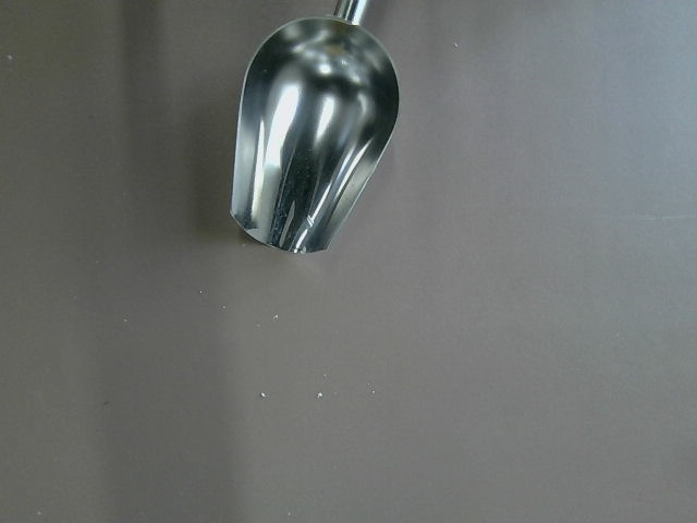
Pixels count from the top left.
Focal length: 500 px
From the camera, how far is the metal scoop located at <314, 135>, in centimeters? It's about 31.9 centimeters away.
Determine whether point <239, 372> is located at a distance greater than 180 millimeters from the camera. yep
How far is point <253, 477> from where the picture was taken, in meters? Roughly 0.350 meters.
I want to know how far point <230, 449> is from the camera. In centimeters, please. About 34.8 centimeters from the camera.
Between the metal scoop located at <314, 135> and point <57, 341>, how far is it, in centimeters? ~22.0 centimeters
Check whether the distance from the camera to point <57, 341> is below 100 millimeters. nope
